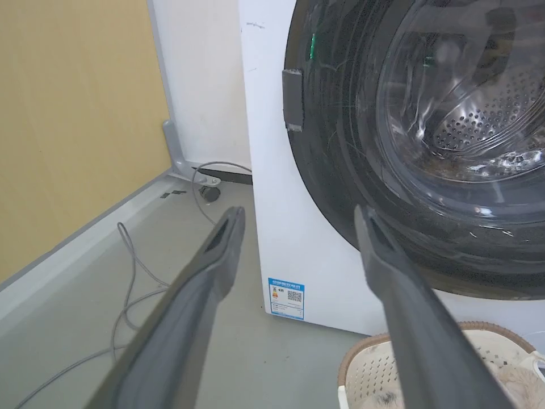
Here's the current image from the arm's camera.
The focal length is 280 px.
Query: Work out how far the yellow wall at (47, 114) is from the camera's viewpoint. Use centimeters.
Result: 66.9 cm.
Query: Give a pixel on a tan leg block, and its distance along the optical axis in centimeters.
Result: Tan leg block not found.
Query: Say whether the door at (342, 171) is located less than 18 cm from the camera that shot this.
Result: No.
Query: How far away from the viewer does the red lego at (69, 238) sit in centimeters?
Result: Not found.
